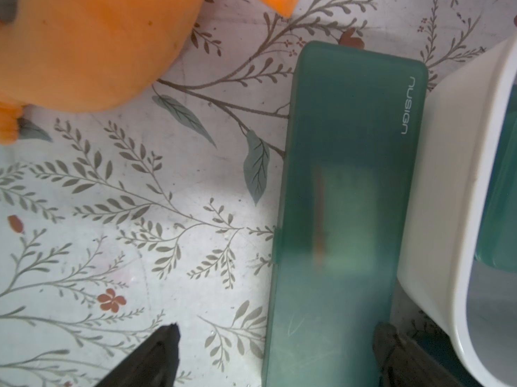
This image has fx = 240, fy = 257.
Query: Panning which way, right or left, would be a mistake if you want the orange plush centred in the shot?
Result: right
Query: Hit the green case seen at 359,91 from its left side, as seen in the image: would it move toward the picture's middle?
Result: no
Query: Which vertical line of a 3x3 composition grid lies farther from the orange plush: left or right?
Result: right
